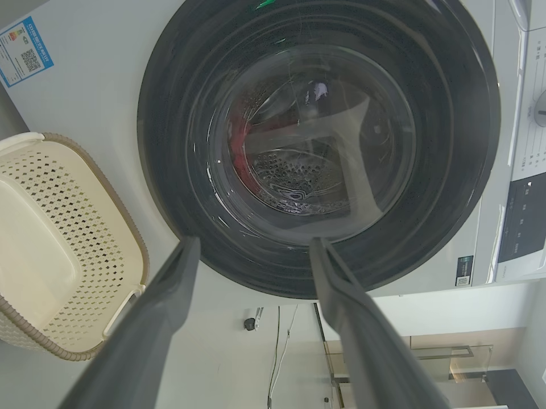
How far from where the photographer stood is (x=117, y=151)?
403 millimetres

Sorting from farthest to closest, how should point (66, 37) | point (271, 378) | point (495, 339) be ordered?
point (495, 339) > point (271, 378) > point (66, 37)

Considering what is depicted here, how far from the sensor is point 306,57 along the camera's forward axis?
13.59 inches

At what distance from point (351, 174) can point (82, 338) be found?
434mm

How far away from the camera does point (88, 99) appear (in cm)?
36.8

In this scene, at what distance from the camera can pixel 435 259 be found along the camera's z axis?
1.453 feet

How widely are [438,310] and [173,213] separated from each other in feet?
10.519

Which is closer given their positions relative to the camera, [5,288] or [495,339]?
[5,288]

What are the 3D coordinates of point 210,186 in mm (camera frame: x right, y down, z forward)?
(-92, -26, 407)

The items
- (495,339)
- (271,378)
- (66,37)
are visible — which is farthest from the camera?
(495,339)

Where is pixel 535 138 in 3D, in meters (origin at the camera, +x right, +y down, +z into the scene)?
(0.321, -0.080, 0.344)

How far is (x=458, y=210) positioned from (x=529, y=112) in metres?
0.139

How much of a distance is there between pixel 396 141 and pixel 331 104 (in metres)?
0.102

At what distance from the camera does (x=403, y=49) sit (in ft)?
1.048

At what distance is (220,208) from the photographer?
0.416 m

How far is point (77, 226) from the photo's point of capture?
434 mm

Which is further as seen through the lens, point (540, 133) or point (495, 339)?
point (495, 339)

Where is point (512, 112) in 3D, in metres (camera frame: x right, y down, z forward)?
(0.282, -0.109, 0.331)

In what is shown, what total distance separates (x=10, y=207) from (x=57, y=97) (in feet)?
0.574

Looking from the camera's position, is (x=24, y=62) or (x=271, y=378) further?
(x=271, y=378)

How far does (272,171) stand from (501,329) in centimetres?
360.4

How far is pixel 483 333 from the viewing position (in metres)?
2.925

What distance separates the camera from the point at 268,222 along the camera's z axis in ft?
1.487
